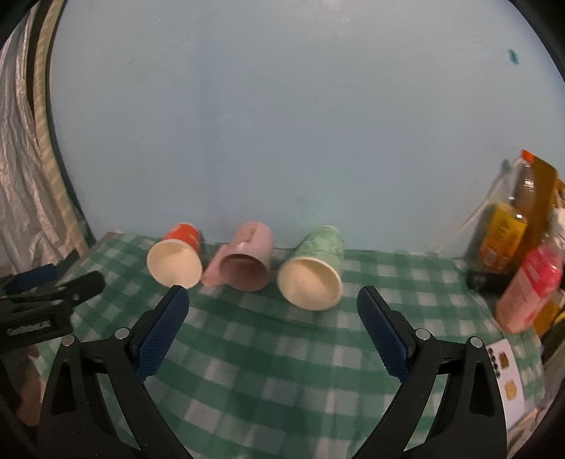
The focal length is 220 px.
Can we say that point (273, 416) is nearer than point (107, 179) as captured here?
Yes

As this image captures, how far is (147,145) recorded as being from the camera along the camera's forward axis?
0.339 metres

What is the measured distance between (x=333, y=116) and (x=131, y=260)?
0.446 m

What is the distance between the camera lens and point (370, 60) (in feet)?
0.707

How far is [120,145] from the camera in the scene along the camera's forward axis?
0.344 m

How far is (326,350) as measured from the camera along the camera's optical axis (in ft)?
0.750

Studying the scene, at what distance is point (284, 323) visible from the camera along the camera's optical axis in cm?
26.7

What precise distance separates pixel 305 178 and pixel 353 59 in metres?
0.204

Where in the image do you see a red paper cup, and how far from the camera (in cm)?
(178,258), 33.1 cm

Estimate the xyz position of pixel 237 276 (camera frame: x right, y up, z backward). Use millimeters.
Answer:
(-58, -71, -326)

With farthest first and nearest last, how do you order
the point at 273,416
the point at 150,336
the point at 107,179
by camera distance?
1. the point at 107,179
2. the point at 273,416
3. the point at 150,336

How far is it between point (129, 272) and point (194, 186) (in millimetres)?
208

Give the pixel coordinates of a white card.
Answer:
(505, 378)

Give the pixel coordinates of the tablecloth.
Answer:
(268,371)

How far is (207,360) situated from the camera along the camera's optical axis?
0.713ft

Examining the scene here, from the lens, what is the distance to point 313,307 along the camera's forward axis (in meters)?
0.283

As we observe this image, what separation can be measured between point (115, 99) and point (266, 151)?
0.340m

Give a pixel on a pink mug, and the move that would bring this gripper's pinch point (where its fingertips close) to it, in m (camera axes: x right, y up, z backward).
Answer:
(245,268), offset (-0.047, -0.025, -0.211)

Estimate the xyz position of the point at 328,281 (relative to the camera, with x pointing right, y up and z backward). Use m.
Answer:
(0.077, -0.074, -0.299)

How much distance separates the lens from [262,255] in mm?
299

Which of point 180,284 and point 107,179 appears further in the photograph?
point 107,179

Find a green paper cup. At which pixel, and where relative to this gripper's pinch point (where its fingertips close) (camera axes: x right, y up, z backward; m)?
(314, 275), offset (0.060, -0.034, -0.195)
